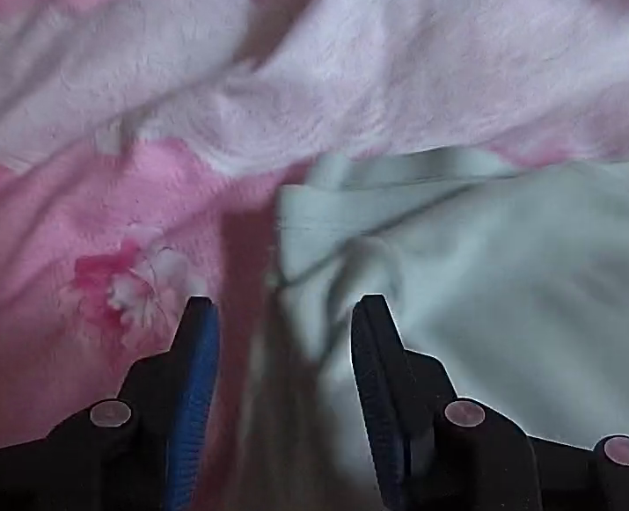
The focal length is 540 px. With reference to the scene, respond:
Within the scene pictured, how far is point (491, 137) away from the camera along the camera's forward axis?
0.730ft

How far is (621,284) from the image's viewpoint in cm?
17.3

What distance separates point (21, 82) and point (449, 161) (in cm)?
26.2

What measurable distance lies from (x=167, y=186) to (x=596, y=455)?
0.214 metres

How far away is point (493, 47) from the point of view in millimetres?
217

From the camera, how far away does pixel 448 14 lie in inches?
8.62

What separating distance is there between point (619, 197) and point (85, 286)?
0.230m

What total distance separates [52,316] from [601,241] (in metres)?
0.235

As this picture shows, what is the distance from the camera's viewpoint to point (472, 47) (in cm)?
22.0

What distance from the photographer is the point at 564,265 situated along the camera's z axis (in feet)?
0.588

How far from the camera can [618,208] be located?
0.175 m

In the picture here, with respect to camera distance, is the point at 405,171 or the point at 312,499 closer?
the point at 312,499

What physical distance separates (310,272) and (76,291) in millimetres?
118

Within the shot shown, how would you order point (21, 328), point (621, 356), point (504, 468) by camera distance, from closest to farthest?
1. point (504, 468)
2. point (621, 356)
3. point (21, 328)

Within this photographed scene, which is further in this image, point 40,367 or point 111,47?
point 111,47

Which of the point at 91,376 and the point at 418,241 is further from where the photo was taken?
the point at 91,376

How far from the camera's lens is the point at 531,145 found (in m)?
0.216

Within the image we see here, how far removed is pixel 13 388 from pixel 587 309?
0.245 metres

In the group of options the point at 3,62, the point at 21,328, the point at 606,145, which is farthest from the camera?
the point at 3,62

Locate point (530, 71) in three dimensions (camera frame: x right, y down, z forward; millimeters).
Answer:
(96, -78, 216)

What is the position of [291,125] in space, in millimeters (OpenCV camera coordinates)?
(-10, -58, 239)

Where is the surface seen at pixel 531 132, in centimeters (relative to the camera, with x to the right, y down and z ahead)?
(9.5, -5.0, 21.8)

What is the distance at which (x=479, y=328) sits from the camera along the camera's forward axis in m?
0.181
